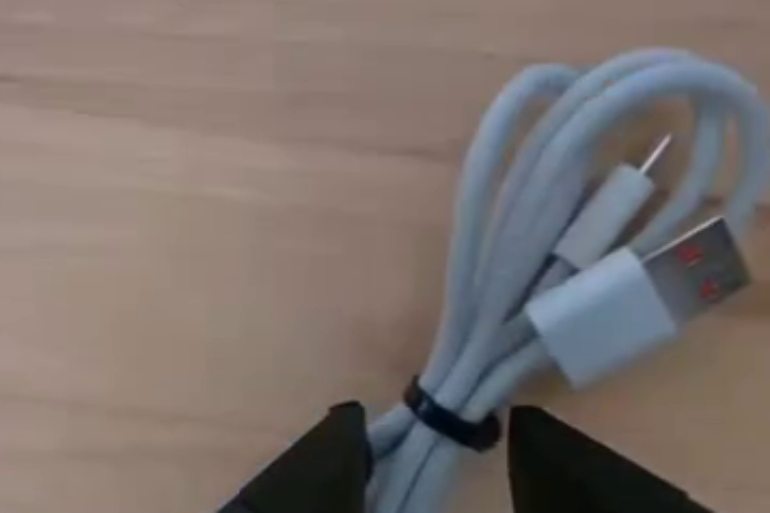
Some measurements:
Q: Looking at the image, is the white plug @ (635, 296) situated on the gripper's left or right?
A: Right.
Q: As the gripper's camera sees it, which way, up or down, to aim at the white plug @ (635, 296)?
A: Up.
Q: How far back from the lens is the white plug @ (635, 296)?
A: ~9.1 centimetres.
